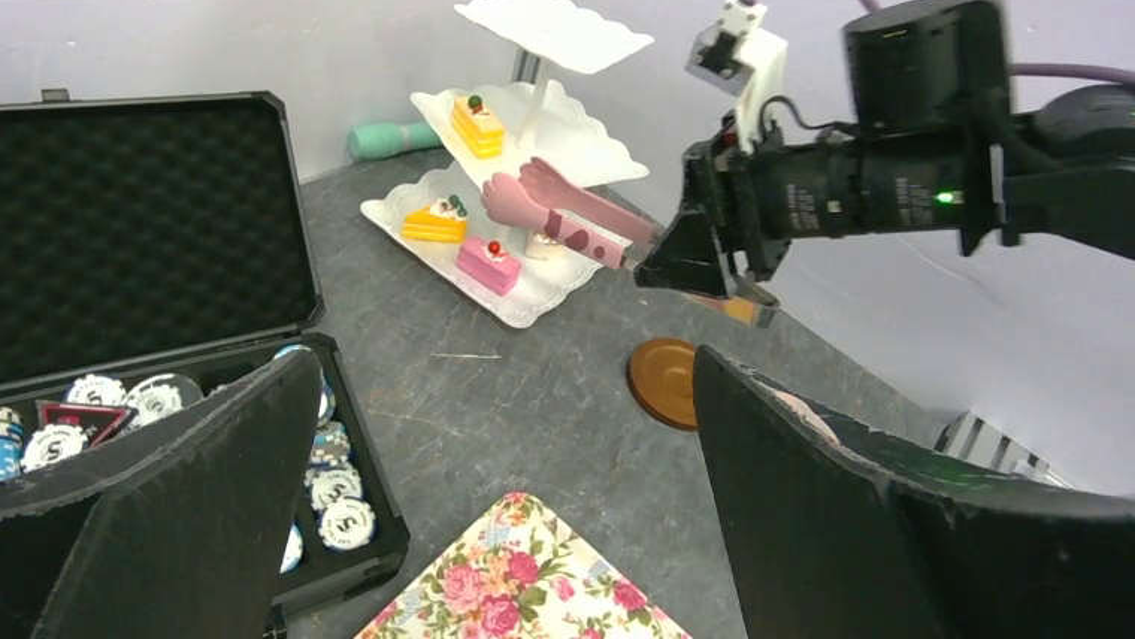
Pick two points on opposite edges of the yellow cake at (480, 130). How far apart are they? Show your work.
Physical size ≈ 7.3 cm
Opposite edges: (455, 99), (499, 154)
Size in pixels = √((499 - 455)² + (154 - 99)²) = 70 px
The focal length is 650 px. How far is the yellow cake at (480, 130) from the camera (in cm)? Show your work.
Depth = focal length · physical size / size in pixels = 650 · 7.3 / 70 = 67.8 cm
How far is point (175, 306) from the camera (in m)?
0.524
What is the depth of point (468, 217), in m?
0.751
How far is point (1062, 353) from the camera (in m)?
0.650
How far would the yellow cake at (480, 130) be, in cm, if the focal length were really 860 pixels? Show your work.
Depth = focal length · physical size / size in pixels = 860 · 7.3 / 70 = 89.7 cm
